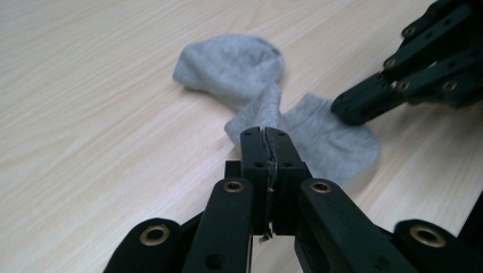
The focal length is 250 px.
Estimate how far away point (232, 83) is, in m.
0.193
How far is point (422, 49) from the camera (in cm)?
14.7
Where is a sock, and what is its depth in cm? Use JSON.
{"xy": [230, 65], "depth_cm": 21.2}
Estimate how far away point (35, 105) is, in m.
0.224
